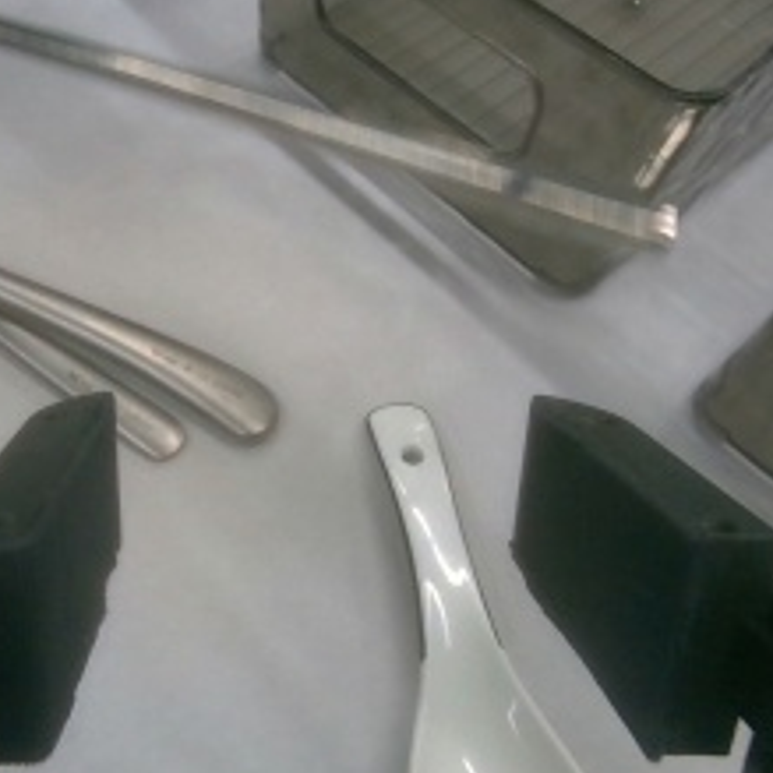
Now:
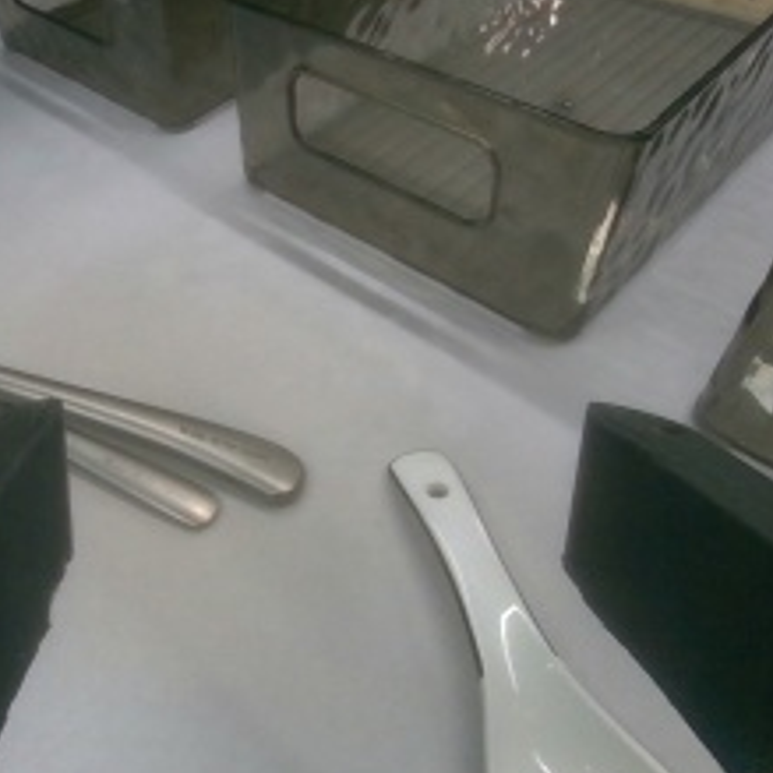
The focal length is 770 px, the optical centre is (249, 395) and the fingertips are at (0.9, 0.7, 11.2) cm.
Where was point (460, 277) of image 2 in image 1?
[478, 208]
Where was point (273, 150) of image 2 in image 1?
[293, 21]
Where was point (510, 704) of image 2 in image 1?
[445, 690]
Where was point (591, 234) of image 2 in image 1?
[628, 193]
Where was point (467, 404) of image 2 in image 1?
[461, 354]
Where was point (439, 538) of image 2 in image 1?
[404, 507]
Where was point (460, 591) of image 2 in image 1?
[416, 568]
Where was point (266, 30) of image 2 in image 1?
out of view
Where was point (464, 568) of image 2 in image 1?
[424, 543]
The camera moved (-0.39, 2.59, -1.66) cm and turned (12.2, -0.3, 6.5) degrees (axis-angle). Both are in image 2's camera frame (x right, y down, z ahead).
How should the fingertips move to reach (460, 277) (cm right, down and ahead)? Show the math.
Same point in image 1: (478, 208)
Lens distortion: small
Corrected for the turn = (478, 208) rotated by (-12.2, 0.3, -6.5) degrees = (462, 351)
Parallax in y = 351 - 277 = 74 px
Pixels from centre = 351 - 395 = -44 px
Depth = (focal length * move down - pixels from centre * move ahead) / parallax = (770 * 2.59 - (-44) * (-1.66)) / 74 = (1994.3 - 73.04) / 74 = 1921.26 / 74 = 26.0 cm
Right of the camera = (x - centre x) * depth / focal length = (460 - 249) * 26.0 / 770 = 7.1 cm
Down from the camera = (y - centre y) * depth / focal length = (277 - 395) * 26.0 / 770 = -4.0 cm
From the fingertips = (right, down, depth) - fingertips = (7.1, -4.0, 26.0) - (0.9, 0.7, 11.2) = (6.2, -4.7, 14.8) cm
Is that point where the fingertips would close? no
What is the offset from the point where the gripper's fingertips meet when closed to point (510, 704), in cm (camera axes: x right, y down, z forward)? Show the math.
Same point in image 1: (445, 690)
Lens distortion: small
Corrected for the turn = (445, 690) rotated by (-12.2, 0.3, -6.5) degrees = (517, 870)
Parallax in y = 870 - 704 = 166 px
Pixels from centre = 870 - 395 = 475 px
Depth = (focal length * move down - pixels from centre * move ahead) / parallax = (770 * 2.59 - 475 * (-1.66)) / 166 = (1994.3 - (-788.5)) / 166 = 2782.8 / 166 = 16.8 cm
Right of the camera = (x - centre x) * depth / focal length = (510 - 249) * 16.8 / 770 = 5.7 cm
Down from the camera = (y - centre y) * depth / focal length = (704 - 395) * 16.8 / 770 = 6.7 cm
From the fingertips = (right, down, depth) - fingertips = (5.7, 6.7, 16.8) - (0.9, 0.7, 11.2) = (4.8, 6.0, 5.6) cm
Is that point where the fingertips would close? no
